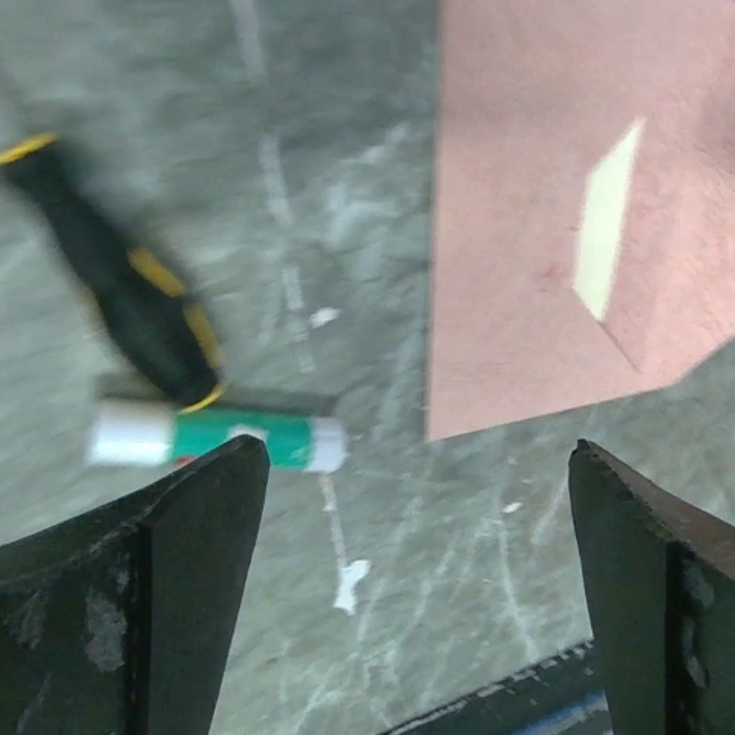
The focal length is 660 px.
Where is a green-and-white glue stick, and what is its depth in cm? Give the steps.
Location: (149, 435)
Edge pixels: (91, 431), (345, 440)
Span in pixels = √((345 - 91)² + (440 - 431)²) = 254 px
True span ≈ 8.1 cm
Depth = focal length × true span / span in pixels = 660 × 8.1 / 254 = 21.0 cm
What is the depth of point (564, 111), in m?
0.230
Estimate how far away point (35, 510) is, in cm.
21.9
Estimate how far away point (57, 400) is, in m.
0.205
